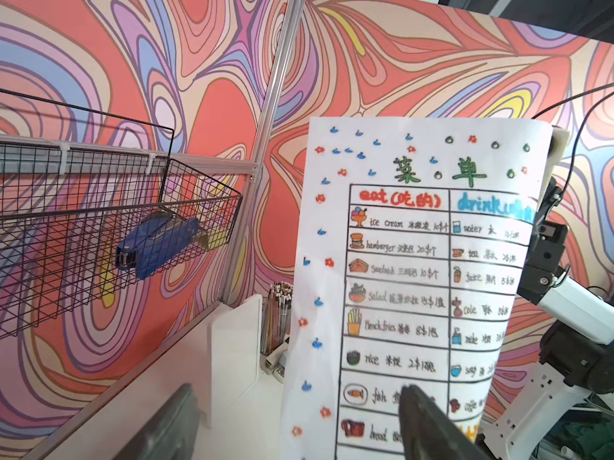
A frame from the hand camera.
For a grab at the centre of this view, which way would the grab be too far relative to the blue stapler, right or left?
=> right
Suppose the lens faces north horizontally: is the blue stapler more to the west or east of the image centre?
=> west
